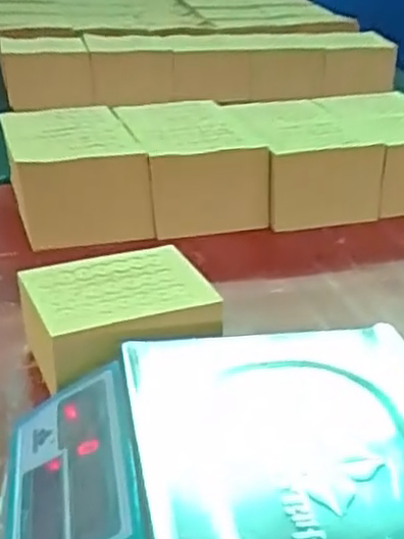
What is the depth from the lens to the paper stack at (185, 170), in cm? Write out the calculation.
Edges: (114, 109), (268, 225)
Real span across the view ≈ 28.6 cm
Apparent span = √((268 − 114)² + (225 − 109)²) = 193 px
Focal length ≈ 720 px
Depth = focal length × real span / apparent span = 720 × 28.6 / 193 = 106.7 cm
